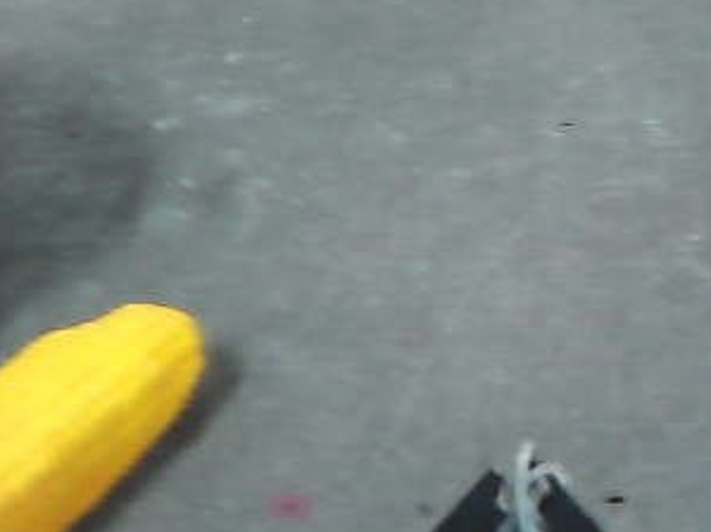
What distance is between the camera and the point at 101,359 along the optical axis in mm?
308

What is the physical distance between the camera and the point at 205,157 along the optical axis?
0.488 m

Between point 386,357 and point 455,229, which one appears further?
point 455,229

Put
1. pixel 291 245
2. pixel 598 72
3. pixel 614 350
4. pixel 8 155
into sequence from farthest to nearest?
pixel 598 72
pixel 8 155
pixel 291 245
pixel 614 350

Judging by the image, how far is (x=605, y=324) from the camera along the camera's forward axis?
0.356 metres

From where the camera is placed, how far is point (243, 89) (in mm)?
552

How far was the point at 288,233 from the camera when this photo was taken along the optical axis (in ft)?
1.394

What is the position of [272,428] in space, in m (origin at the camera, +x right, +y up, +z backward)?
(-0.025, -0.049, -0.328)

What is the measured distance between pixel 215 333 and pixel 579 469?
0.137 m

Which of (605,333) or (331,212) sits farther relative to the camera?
(331,212)

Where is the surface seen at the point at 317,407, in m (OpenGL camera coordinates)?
(-0.012, -0.044, -0.335)

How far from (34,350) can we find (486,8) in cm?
40.2

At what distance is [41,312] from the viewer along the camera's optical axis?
39.3cm

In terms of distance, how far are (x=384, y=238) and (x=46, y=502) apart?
0.574 ft

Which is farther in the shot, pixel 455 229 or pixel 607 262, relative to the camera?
pixel 455 229

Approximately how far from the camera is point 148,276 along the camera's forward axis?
16.04 inches

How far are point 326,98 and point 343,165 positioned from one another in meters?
0.073

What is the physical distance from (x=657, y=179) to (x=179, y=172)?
20.4cm

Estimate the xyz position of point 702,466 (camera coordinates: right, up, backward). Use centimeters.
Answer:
(9.8, -5.7, -29.3)

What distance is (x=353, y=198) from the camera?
44.6cm

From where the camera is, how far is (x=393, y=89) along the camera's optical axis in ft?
1.773

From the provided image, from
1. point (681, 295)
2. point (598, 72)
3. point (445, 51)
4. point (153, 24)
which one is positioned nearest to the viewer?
point (681, 295)

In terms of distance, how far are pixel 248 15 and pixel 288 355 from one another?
1.104 ft
